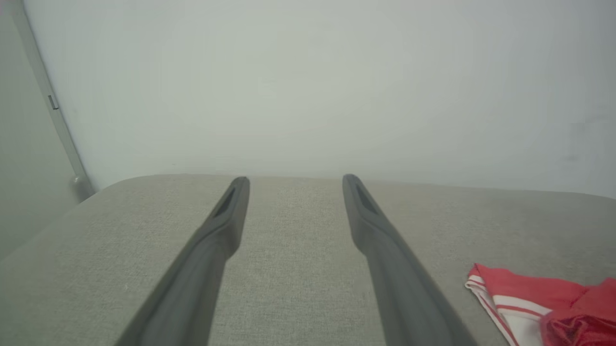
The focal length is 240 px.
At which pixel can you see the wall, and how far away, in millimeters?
(308, 86), 562 millimeters

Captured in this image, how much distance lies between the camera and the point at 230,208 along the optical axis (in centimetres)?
8.2

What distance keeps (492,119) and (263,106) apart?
58.4 centimetres

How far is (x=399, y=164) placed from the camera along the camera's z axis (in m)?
0.646

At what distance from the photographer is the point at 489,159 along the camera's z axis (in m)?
0.640

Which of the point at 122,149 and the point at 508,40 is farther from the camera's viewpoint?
the point at 122,149

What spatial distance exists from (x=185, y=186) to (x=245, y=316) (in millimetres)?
291

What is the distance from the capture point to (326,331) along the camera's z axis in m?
0.206

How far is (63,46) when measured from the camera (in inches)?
20.86

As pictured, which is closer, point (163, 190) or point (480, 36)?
point (163, 190)

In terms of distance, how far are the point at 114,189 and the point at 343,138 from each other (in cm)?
50.1

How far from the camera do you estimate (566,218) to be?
37.1 centimetres

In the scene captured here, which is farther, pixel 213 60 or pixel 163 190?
pixel 213 60

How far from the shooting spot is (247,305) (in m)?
0.223

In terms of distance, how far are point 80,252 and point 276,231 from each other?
0.789 feet

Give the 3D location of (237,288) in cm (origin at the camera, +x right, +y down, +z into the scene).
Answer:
(-7.2, 12.7, 24.0)

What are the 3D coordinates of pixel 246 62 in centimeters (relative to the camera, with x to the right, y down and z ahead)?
(-13.9, -23.5, 54.1)

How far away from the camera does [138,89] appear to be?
0.571m
